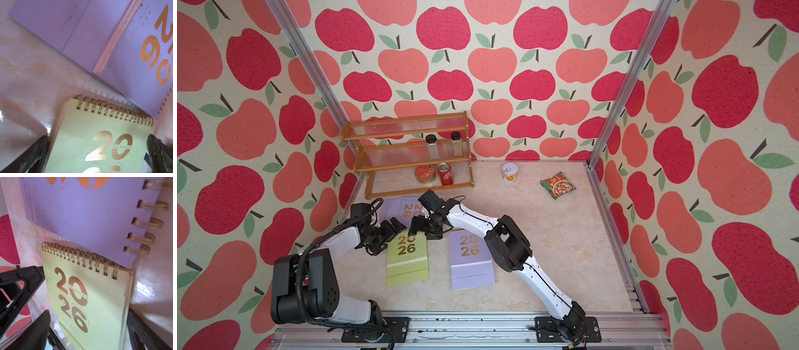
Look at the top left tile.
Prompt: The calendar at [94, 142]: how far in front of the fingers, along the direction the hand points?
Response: 7 mm

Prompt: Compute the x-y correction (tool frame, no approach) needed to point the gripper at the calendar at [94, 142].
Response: 2 mm to the left; 15 mm down

